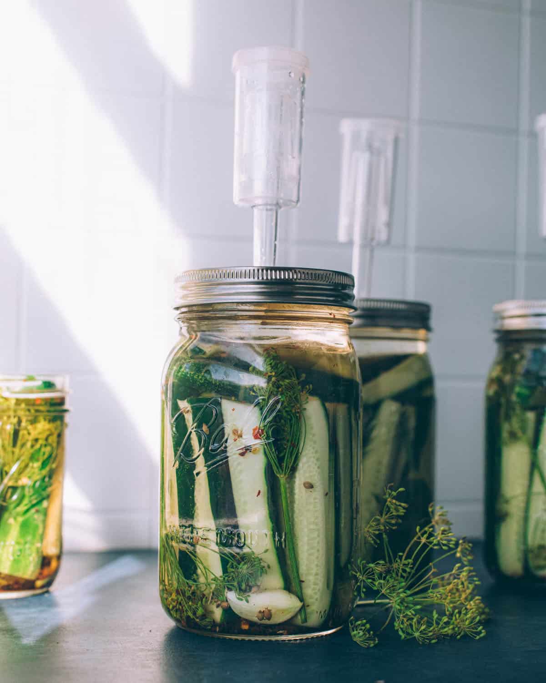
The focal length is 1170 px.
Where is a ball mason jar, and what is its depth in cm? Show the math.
Position in the image: (260, 456)
Edge pixels: (255, 639), (266, 270)
Apparent size = √((266 − 255)² + (639 − 270)²) = 369 px
Actual size ≈ 17.6 cm
Distance = focal length × actual size / apparent size = 1170 × 17.6 / 369 = 55.8 cm
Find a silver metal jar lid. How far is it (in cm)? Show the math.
Position in the image: (264, 286)
Edge pixels: (175, 286), (353, 287)
Apparent size = √((353 − 175)² + (287 − 286)²) = 178 px
Actual size ≈ 8.5 cm
Distance = focal length × actual size / apparent size = 1170 × 8.5 / 178 = 55.9 cm
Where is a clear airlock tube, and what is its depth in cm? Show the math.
Position in the image: (267, 137)
Edge pixels: (263, 264), (271, 47)
Apparent size = √((271 − 263)² + (264 − 47)²) = 217 px
Actual size ≈ 11.5 cm
Distance = focal length × actual size / apparent size = 1170 × 11.5 / 217 = 62.0 cm
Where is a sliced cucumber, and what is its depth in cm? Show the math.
Position in the image: (312, 513)
Edge pixels: (310, 396), (315, 625)
Apparent size = √((315 − 310)² + (625 − 396)²) = 229 px
Actual size ≈ 10.9 cm
Distance = focal length × actual size / apparent size = 1170 × 10.9 / 229 = 55.7 cm
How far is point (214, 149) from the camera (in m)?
0.780
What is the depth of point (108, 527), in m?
0.771
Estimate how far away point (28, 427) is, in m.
0.646
